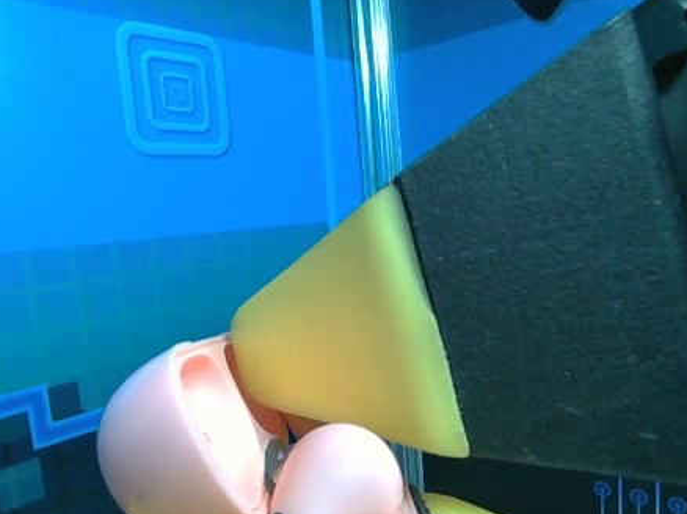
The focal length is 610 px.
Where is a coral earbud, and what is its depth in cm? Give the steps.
Pixel: (338, 494)
Edge pixels: (273, 493), (403, 493)
Span in pixels = 403 - 273 = 130 px
True span: about 1.6 cm
Distance = focal length * true span / span in pixels = 610 * 1.6 / 130 = 7.5 cm
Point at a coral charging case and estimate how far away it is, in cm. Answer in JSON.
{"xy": [181, 441], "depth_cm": 7.2}
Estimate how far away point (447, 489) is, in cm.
79.8
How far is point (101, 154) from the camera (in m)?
0.517
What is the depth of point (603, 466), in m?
0.073
